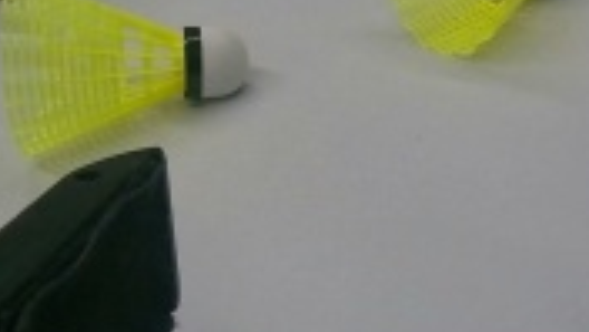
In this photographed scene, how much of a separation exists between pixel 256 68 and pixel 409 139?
0.276 ft

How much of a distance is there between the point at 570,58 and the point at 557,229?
8.8cm

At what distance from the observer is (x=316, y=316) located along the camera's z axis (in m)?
0.19

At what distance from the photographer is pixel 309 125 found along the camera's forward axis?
257 millimetres

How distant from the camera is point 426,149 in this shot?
23.1 cm

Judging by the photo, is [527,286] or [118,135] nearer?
[527,286]

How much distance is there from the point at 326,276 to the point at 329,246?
0.01 m

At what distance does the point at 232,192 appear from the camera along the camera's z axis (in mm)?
237

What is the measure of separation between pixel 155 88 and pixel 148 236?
0.19 meters

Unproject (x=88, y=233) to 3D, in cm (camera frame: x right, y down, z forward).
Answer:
(-2.0, 0.7, 7.7)

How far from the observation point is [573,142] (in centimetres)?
21.7

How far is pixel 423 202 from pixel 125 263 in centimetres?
14.1

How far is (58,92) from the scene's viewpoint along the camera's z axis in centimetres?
26.1

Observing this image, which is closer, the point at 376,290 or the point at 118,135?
the point at 376,290

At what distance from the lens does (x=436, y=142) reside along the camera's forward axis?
0.763 ft

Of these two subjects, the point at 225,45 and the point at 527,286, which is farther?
the point at 225,45

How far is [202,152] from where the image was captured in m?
0.26

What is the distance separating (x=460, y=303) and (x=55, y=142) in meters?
0.15

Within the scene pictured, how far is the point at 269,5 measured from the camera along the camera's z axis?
0.34 m

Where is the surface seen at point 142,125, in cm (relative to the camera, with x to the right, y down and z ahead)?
(-5.5, -1.5, 28.1)

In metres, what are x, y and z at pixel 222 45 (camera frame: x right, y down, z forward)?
(-0.025, -0.044, 0.268)
